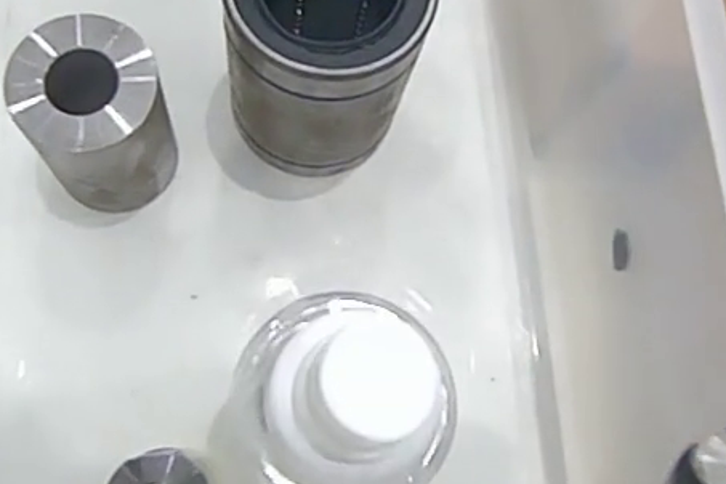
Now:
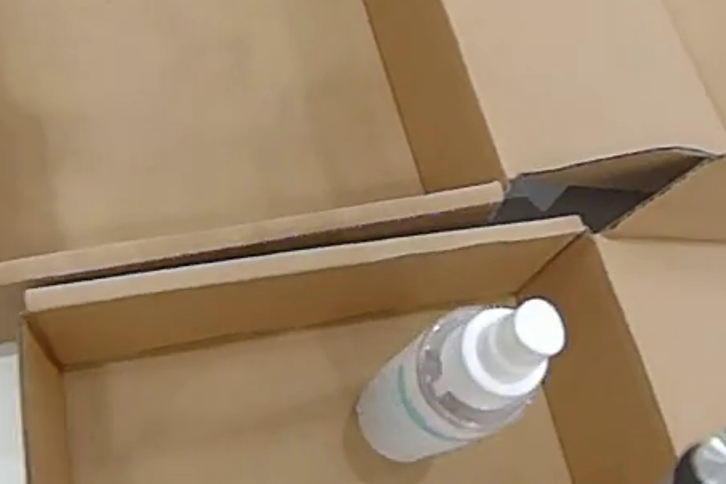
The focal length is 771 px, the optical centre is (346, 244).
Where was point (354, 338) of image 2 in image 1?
out of view
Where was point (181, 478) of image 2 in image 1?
out of view
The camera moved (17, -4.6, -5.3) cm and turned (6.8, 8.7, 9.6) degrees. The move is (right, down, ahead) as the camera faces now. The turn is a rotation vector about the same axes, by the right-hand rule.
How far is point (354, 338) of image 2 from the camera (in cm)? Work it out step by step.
Same point in image 1: out of view, so can't triangulate
Depth ~ 33.7 cm
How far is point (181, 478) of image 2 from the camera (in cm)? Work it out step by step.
Same point in image 1: out of view, so can't triangulate
Depth ~ 30.2 cm
